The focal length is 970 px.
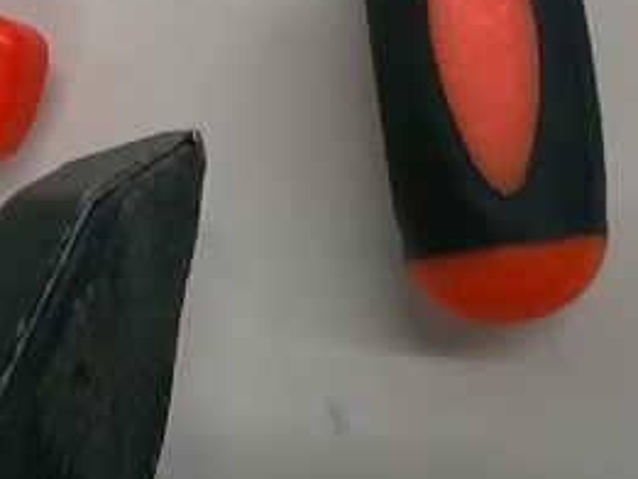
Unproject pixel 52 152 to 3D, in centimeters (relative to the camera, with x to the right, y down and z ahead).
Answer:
(-3.7, -1.2, 14.0)

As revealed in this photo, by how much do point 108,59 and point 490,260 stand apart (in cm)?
6.1

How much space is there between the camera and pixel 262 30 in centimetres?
13.4

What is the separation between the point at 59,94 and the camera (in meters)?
0.14

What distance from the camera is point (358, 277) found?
0.422 feet

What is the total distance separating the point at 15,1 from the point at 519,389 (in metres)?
0.09

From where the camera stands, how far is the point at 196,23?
5.37 inches

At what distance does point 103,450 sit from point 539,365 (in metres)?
0.07

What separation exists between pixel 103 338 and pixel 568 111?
0.07 meters

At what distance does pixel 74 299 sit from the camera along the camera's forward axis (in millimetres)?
70

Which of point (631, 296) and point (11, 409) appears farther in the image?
point (631, 296)

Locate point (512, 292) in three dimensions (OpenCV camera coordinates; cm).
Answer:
(2.4, 0.7, 11.9)

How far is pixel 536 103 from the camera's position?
116mm

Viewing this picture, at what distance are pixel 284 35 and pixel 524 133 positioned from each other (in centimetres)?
3.8

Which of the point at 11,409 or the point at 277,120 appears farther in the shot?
the point at 277,120

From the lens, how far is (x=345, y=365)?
0.13m

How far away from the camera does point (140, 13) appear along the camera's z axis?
0.455ft

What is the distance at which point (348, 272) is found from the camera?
5.08 inches

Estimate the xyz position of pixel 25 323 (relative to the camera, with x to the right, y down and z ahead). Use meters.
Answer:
(-0.019, 0.005, 0.066)
